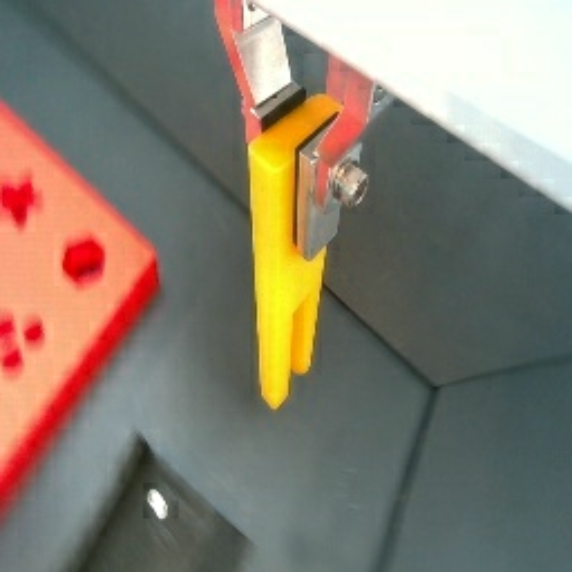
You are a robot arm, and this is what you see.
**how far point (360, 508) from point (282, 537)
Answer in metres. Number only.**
0.080

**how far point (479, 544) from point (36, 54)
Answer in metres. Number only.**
0.594

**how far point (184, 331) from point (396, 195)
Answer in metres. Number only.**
0.237

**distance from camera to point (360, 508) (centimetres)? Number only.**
33.4

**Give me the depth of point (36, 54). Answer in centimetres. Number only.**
40.4

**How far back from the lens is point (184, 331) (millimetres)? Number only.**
345

